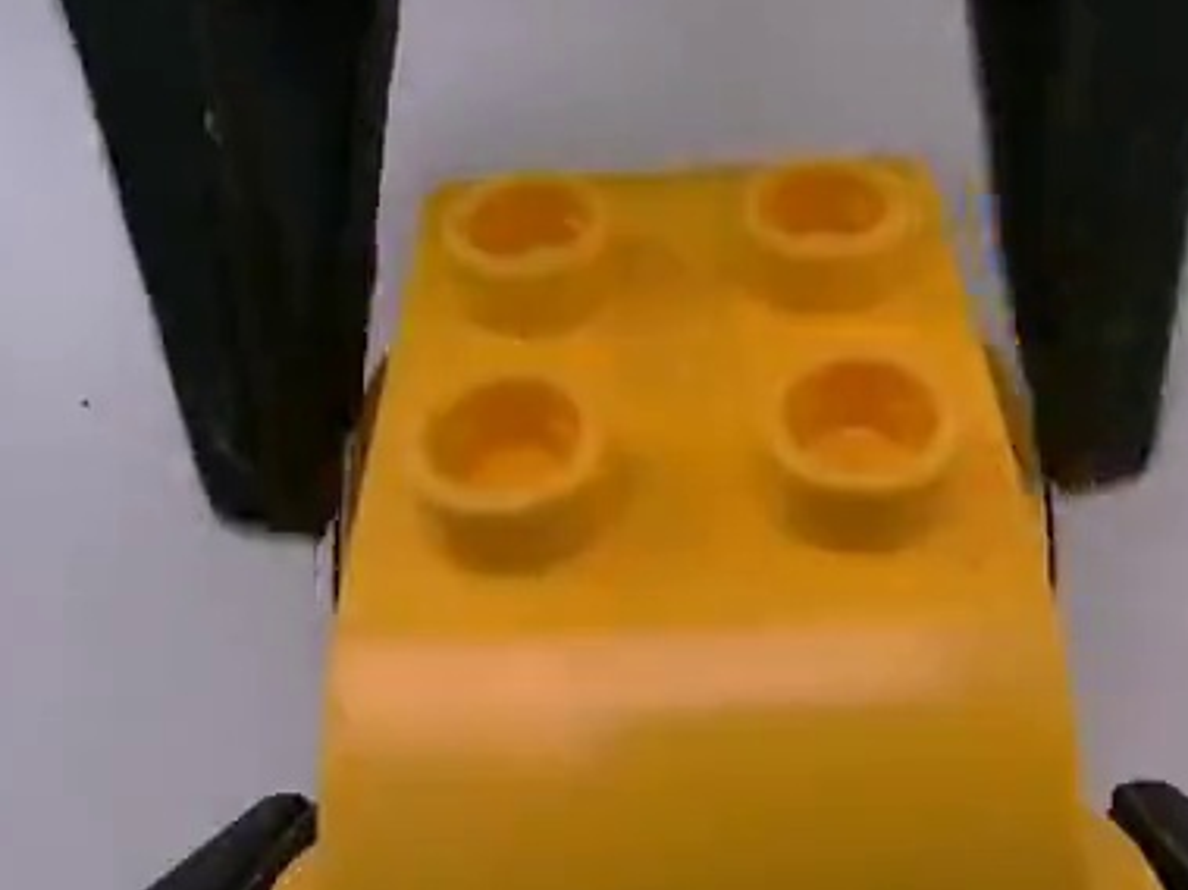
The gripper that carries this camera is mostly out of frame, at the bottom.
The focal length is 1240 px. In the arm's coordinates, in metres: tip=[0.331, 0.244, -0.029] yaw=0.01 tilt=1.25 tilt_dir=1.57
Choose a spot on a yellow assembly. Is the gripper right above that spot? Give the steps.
Yellow assembly: at (709, 841)
Going straight down, the gripper lands at: (727, 859)
Offset right in the image: about -0.001 m
Offset up in the image: about -0.018 m
Image right, in the arm's axes = (cos(yaw), sin(yaw)) = (cos(0.01), sin(0.01)) = (1.000, 0.010)
Image up, in the arm's axes = (-sin(yaw), cos(yaw)) = (-0.010, 1.000)
Move = offset right * image right + offset up * image up = -0.001 * (1.000, 0.010) + (-0.018) * (-0.010, 1.000) = (-0.001, -0.018) m
Target = tip + move = (0.331, 0.244) + (-0.001, -0.018) = (0.330, 0.226) m
Distance to move = sqrt((-0.001)^2 + (-0.018)^2) = 0.018 m
Lined up (within 0.02 m)? 0.018 < 0.02, so yes
